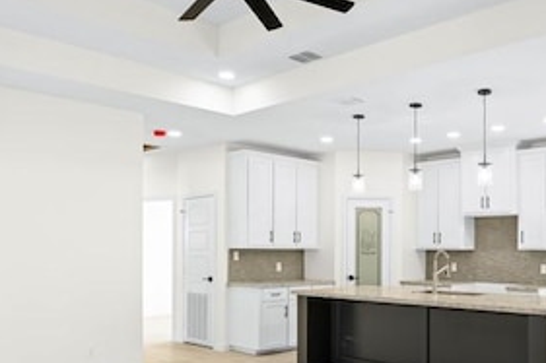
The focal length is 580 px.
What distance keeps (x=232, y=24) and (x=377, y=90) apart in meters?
1.38

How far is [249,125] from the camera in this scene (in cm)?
665

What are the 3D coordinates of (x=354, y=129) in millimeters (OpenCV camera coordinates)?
(969, -589, 6703)

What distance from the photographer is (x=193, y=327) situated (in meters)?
7.98

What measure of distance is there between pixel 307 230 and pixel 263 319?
1545 millimetres

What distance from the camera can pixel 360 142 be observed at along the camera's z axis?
299 inches

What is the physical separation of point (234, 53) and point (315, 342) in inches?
120

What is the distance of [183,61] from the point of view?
5.38m

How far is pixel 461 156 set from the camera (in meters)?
7.71

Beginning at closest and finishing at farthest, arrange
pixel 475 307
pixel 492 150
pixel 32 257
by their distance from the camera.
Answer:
pixel 475 307 < pixel 32 257 < pixel 492 150

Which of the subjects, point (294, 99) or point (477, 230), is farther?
point (477, 230)

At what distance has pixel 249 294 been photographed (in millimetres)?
7282

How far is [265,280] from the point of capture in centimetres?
803

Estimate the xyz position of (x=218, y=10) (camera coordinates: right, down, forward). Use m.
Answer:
(-0.41, -1.37, 4.97)

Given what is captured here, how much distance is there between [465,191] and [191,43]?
427cm

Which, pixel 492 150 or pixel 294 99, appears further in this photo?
pixel 492 150

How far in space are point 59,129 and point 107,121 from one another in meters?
0.50

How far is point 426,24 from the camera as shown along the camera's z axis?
438 centimetres

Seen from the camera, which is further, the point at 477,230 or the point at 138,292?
the point at 477,230

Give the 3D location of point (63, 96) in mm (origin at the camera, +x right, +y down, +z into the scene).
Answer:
(-1890, -755, 5683)

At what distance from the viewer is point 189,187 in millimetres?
8322

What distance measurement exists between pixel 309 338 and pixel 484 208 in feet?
9.98

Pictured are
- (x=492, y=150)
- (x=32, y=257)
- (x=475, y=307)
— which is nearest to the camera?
(x=475, y=307)
